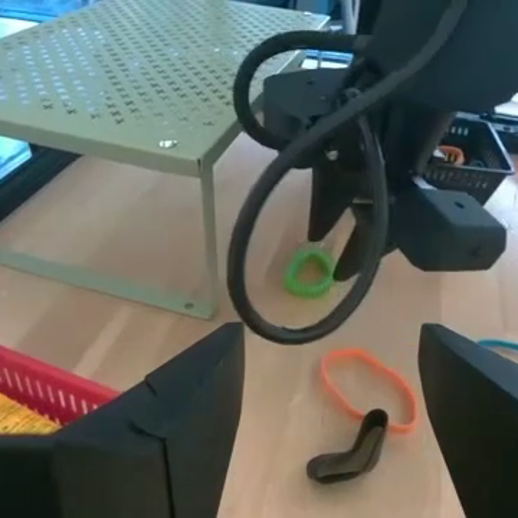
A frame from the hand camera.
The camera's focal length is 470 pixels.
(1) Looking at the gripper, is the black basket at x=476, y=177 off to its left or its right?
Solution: right
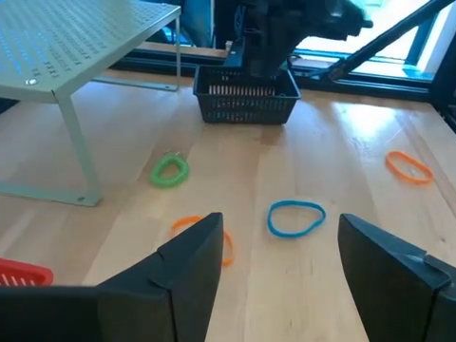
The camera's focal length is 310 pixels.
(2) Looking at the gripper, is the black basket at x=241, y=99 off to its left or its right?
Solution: left
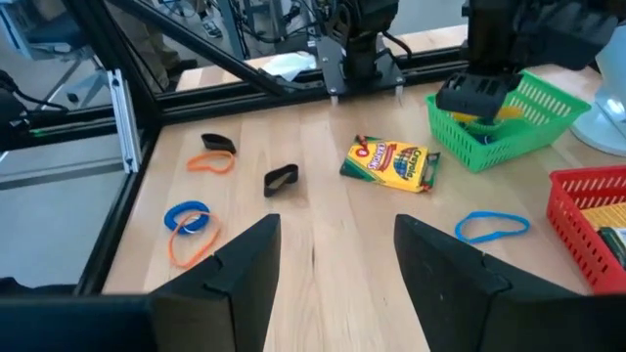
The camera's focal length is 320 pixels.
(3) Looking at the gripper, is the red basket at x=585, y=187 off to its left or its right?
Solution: right
